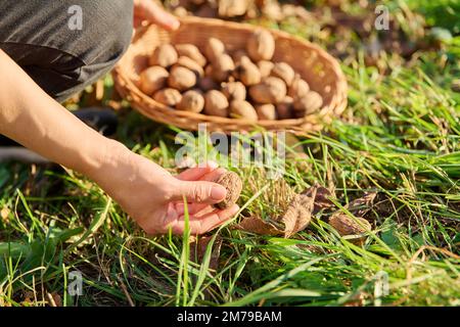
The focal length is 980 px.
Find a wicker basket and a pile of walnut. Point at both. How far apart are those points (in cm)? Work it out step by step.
Wicker basket: at (232, 40), depth ≈ 140.6 cm
Pile of walnut: at (228, 82), depth ≈ 134.7 cm
Difference across the image ≈ 6.5 cm
Depth difference = 140.6 - 134.7 = 5.9 cm
Distance = sqrt(difference across the image^2 + depth difference^2) = sqrt(6.5^2 + 5.9^2) = 8.8 cm
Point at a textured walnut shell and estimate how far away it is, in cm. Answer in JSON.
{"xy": [350, 226], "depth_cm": 104.6}
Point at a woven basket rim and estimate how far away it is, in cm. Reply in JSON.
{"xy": [282, 125], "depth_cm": 124.1}
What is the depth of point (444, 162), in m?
1.14
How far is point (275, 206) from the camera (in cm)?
110.1
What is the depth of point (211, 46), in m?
1.36
